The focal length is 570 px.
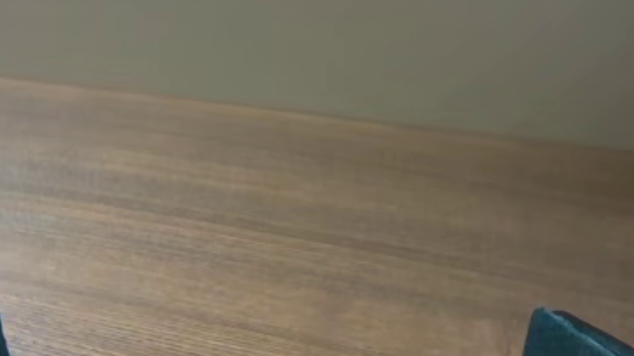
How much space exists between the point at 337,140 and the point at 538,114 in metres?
0.210

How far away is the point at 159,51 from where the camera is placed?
2.036 feet

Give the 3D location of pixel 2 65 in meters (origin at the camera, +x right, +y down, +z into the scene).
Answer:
(-0.391, -0.139, 0.660)

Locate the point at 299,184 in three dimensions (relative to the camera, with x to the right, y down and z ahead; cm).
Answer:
(-1.6, 0.5, 50.3)

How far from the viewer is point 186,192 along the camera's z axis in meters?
0.476

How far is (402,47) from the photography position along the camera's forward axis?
0.583 metres

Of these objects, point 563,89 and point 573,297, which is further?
point 563,89

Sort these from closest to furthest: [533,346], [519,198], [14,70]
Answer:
[533,346] → [519,198] → [14,70]

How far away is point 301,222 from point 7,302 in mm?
216

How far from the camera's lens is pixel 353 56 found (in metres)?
0.595

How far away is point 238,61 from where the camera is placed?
0.615 metres

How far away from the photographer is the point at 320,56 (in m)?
0.600

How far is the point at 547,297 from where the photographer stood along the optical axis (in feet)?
1.328

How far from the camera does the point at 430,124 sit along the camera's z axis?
2.048 ft

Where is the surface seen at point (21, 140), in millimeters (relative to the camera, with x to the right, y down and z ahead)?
(-291, -36, 532)

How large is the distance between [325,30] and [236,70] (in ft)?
0.364

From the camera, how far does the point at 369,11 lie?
56.7cm

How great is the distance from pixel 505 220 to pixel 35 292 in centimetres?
35.9

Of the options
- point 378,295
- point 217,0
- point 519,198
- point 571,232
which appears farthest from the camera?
point 217,0

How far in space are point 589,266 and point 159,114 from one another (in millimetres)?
428

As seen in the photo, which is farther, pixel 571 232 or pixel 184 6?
pixel 184 6

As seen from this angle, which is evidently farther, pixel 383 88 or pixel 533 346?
pixel 383 88

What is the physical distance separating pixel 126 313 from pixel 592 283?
0.319 meters
